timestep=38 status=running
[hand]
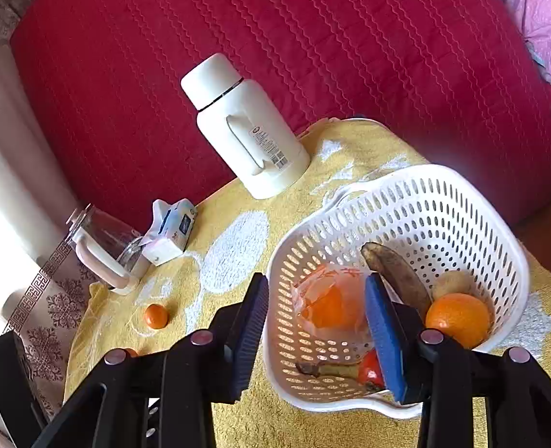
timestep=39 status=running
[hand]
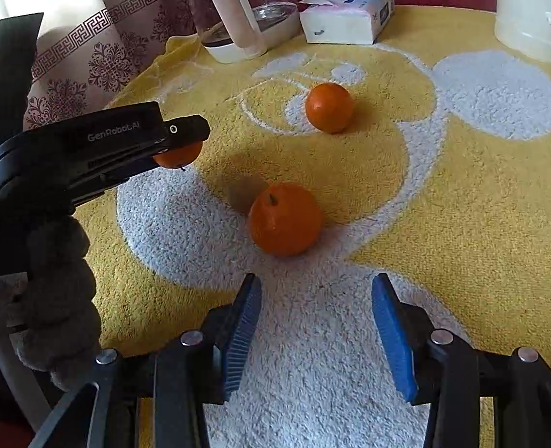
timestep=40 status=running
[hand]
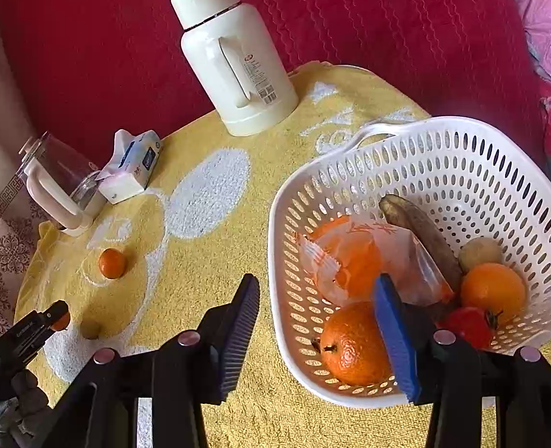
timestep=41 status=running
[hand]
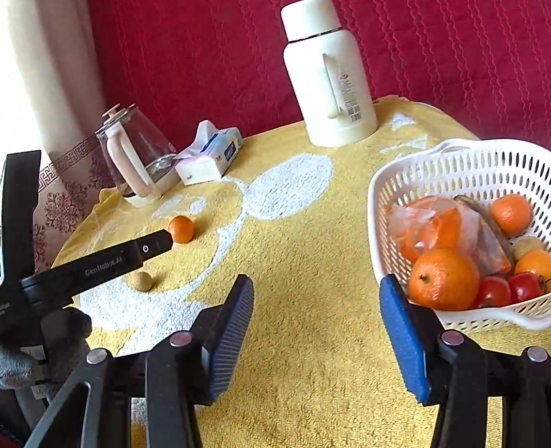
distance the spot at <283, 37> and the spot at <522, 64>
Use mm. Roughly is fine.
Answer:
779 mm
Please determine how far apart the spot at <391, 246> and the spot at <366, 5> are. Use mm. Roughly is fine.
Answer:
850 mm
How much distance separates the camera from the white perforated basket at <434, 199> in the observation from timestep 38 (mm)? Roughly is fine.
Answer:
220 mm
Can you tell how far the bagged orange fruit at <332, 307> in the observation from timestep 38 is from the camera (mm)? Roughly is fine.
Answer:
176 mm
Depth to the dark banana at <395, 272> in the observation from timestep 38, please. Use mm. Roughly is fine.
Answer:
206 mm
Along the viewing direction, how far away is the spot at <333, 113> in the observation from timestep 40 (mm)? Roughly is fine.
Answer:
374 mm
